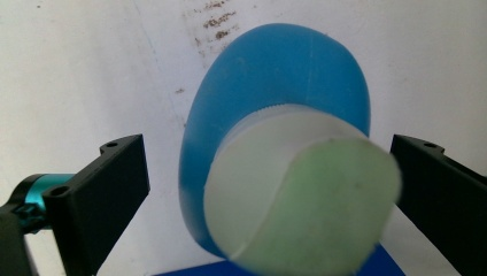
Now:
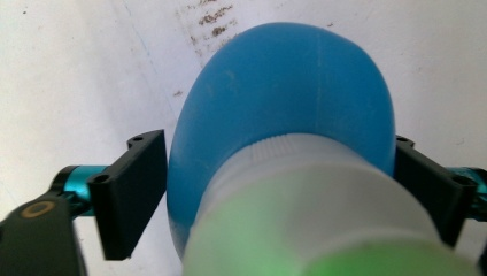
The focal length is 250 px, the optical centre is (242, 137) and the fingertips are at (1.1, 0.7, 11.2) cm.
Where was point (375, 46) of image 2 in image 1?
[364, 57]
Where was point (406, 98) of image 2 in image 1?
[391, 106]
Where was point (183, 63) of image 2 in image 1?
[186, 63]
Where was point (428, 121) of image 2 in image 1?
[413, 128]
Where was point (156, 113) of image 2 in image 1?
[158, 108]
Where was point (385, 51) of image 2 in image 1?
[374, 61]
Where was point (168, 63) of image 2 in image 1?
[172, 62]
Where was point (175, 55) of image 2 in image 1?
[179, 55]
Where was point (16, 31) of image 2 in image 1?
[30, 23]
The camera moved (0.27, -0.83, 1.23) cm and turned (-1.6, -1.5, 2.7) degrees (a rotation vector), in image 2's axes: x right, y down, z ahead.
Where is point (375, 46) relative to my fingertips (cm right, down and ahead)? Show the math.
In image 1: (364, 57)
Lens distortion: small
Without the rotation = (364, 57) rotated by (1.6, 1.5, -2.7) degrees = (369, 42)
Disparity in x = 369 - 375 = -6 px, too small to triangulate
Estimated depth ≈ 20.2 cm
Right of the camera ≈ 10.9 cm
Down from the camera ≈ -7.4 cm
Offset = (right, down, depth) - fingertips = (10.9, -7.4, 20.2) - (1.1, 0.7, 11.2) = (9.8, -8.1, 9.0) cm
Would the fingertips close on that exact spot? no
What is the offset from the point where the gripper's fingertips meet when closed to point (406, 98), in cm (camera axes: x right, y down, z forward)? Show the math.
In image 1: (391, 106)
Lens distortion: small
Without the rotation = (391, 106) rotated by (1.6, 1.5, -2.7) degrees = (399, 91)
Disparity in x = 399 - 406 = -7 px, too small to triangulate
Estimated depth ≈ 21.3 cm
Right of the camera = (x - centre x) * depth / focal length = (406 - 242) * 21.3 / 250 = 14.0 cm
Down from the camera = (y - centre y) * depth / focal length = (98 - 137) * 21.3 / 250 = -3.3 cm
Offset = (right, down, depth) - fingertips = (14.0, -3.3, 21.3) - (1.1, 0.7, 11.2) = (12.9, -4.0, 10.1) cm
Would the fingertips close on that exact spot? no
